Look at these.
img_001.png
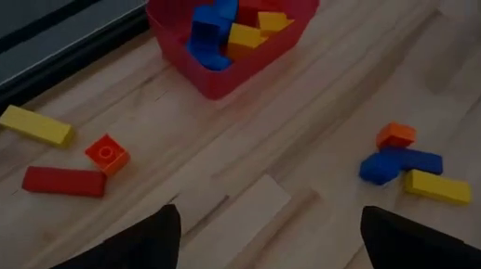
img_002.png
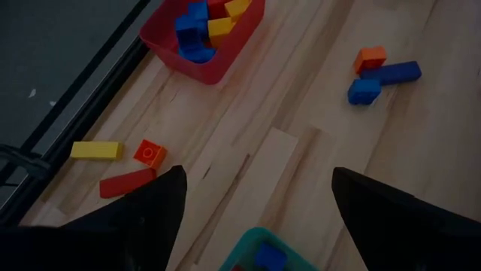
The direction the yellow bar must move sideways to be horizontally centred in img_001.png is right.
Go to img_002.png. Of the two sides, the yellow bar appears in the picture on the left.
